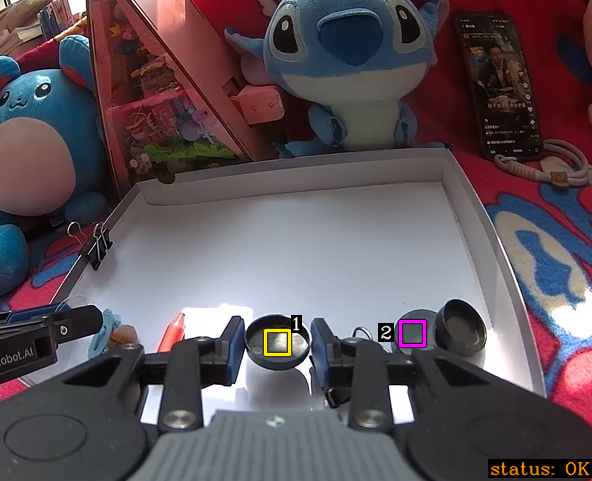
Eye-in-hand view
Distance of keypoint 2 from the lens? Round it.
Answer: Roughly 0.16 m
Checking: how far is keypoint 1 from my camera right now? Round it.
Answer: Roughly 0.14 m
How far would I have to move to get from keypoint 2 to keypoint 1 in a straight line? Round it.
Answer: Roughly 0.07 m
